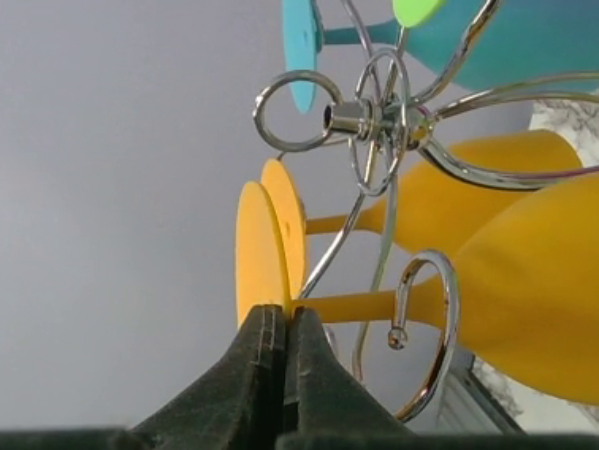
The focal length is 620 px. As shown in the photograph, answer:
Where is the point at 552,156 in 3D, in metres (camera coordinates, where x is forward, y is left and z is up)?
(0.341, -0.140, 0.038)

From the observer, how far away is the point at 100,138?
2.140ft

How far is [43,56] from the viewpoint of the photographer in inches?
24.37

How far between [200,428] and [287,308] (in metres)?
0.07

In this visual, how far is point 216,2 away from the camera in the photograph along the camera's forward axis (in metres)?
0.64

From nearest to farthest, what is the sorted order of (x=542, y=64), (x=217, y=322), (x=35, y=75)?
(x=542, y=64) → (x=35, y=75) → (x=217, y=322)

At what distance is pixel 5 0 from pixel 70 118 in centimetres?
12.2

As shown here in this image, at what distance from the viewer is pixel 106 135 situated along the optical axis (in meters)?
0.65

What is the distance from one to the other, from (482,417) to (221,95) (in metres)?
0.49

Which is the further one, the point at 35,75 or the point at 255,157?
the point at 255,157

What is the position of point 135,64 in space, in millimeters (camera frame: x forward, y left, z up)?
(639, 167, 164)

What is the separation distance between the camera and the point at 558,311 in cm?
16.8

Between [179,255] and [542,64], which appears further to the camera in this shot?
[179,255]

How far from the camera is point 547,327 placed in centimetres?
16.8

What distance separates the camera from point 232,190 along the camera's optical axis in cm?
69.7

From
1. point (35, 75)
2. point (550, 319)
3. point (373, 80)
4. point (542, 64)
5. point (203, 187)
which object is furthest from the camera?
point (203, 187)

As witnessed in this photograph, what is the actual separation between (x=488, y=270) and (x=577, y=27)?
187mm

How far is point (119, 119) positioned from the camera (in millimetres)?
651

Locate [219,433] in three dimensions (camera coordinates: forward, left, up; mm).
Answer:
(73, 9, -25)

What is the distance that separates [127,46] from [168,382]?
1.274 feet

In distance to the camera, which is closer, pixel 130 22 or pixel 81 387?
pixel 130 22

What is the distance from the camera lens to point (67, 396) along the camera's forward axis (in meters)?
0.73

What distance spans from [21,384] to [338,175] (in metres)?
0.44
